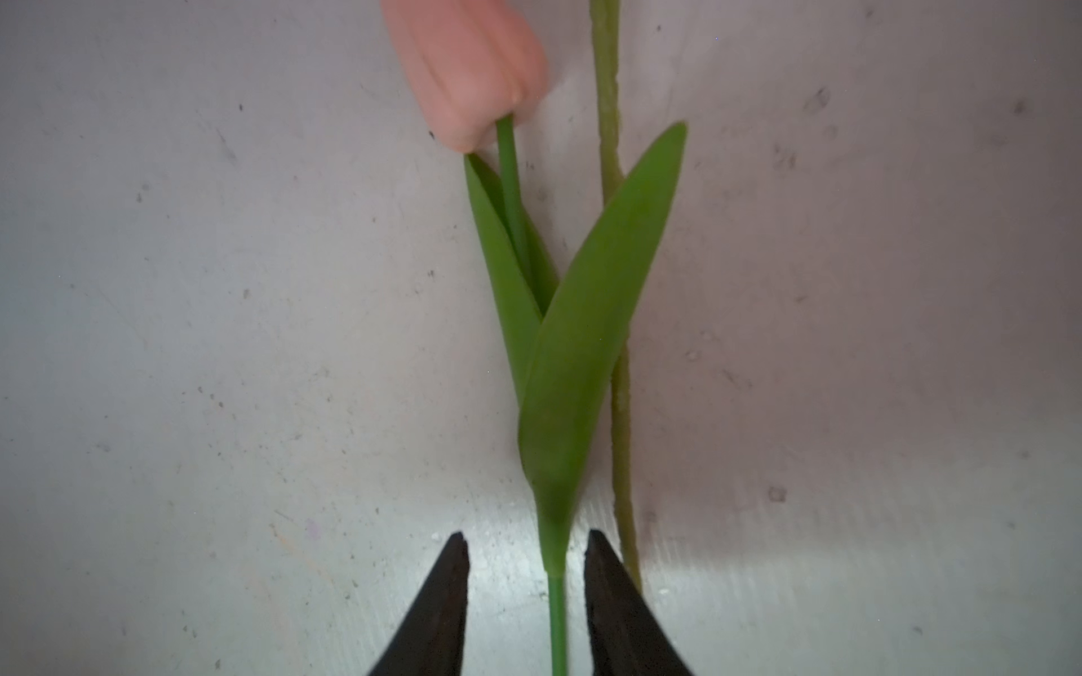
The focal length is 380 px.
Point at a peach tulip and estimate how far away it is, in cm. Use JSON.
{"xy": [471, 54], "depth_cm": 9.0}
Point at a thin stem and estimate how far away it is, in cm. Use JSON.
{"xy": [509, 167], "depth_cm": 10.3}
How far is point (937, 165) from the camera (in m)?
0.094
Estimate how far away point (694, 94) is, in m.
0.105
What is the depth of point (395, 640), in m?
0.061
